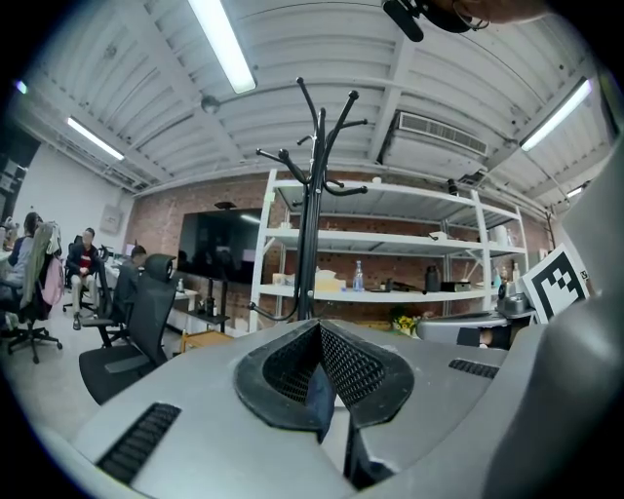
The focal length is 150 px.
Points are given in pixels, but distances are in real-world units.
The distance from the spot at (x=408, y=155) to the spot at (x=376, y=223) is three feet.
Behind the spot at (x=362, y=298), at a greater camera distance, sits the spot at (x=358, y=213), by two feet.
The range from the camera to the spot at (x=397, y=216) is five feet.
